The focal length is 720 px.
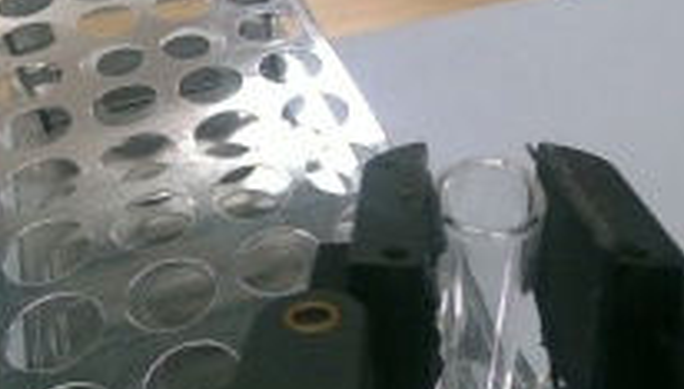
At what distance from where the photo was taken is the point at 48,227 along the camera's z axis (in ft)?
0.572

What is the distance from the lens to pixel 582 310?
8.4 cm

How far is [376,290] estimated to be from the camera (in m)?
0.082

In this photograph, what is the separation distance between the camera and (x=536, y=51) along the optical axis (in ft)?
1.117

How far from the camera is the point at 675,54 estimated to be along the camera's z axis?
13.11 inches

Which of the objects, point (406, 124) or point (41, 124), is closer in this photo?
point (41, 124)

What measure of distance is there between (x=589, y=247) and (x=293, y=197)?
0.332 feet

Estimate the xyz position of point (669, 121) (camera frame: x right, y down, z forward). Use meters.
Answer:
(0.141, -0.031, 0.299)

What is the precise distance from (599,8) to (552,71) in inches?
2.53

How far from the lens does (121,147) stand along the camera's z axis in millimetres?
193

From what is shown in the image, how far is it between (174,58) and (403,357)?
159 mm

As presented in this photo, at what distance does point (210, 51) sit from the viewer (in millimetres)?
223

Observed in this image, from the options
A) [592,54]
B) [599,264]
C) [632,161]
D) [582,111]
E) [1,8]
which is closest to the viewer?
[599,264]

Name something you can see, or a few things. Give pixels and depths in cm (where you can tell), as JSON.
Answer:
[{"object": "clear glass test tube", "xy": [486, 194]}, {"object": "silver metal rack", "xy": [117, 131], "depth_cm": 19.7}]

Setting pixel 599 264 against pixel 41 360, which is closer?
pixel 599 264

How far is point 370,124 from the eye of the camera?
7.69 inches

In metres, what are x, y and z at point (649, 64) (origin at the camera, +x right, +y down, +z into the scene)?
(0.145, -0.061, 0.328)
